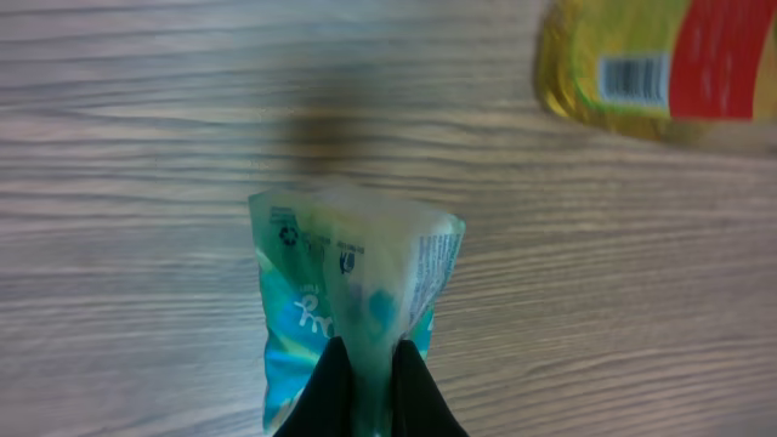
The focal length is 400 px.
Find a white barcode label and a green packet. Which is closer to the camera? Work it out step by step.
White barcode label: at (635, 74), depth ≈ 12.7 cm
Green packet: at (362, 291), depth ≈ 8.3 cm
Depths: 8.3 < 12.7
Answer: green packet
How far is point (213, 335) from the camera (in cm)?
20.4
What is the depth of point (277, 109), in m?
0.172
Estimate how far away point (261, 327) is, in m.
0.207
